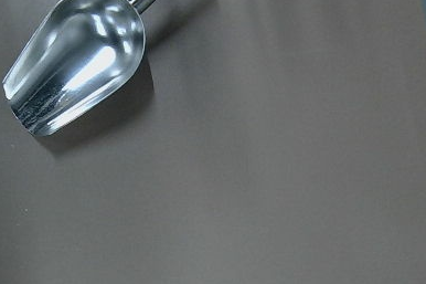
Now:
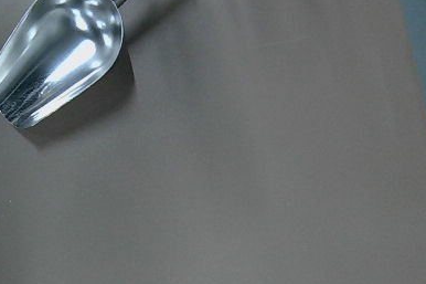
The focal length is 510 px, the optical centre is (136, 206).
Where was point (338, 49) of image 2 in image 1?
[360, 60]
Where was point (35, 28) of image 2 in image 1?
[55, 33]
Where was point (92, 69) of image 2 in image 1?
[111, 76]
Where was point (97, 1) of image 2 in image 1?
[118, 7]
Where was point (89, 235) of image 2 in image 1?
[106, 246]
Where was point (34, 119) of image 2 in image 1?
[52, 128]
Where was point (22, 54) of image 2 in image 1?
[41, 60]
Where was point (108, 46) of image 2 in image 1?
[128, 54]
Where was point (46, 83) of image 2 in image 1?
[64, 90]
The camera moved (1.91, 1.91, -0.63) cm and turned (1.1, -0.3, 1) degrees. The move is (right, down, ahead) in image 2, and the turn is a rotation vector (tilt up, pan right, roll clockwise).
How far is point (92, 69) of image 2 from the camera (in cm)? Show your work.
In image 1: (111, 76)
Lens distortion: small
Corrected for the turn = (111, 76) rotated by (-1.1, 0.3, -1) degrees = (112, 87)
Disparity in x = 112 - 92 = 20 px
Pixels from centre = 112 - 136 = -24 px
Depth = (focal length * move right - pixels from centre * move ahead) / disparity = (510 * 1.91 - (-24) * (-0.63)) / 20 = (974.1 - 15.12) / 20 = 958.98 / 20 = 47.9 cm
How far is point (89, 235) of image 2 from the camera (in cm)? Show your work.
In image 1: (106, 246)
Lens distortion: small
Corrected for the turn = (106, 246) rotated by (-1.1, 0.3, -1) degrees = (109, 256)
Disparity in y = 256 - 235 = 21 px
Pixels from centre = 256 - 206 = 50 px
Depth = (focal length * move down - pixels from centre * move ahead) / disparity = (510 * 1.91 - 50 * (-0.63)) / 21 = (974.1 - (-31.5)) / 21 = 1005.6 / 21 = 47.9 cm
